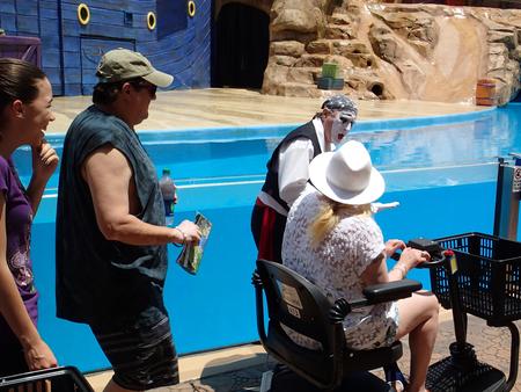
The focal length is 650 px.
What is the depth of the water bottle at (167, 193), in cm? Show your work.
Edges: (163, 169), (172, 222)
Actual size ≈ 22.0 cm
Size in pixels = √((172 - 163)² + (222 - 169)²) = 54 px
Distance from the camera = focal length · actual size / size in pixels = 650 · 22.0 / 54 = 264.8 cm
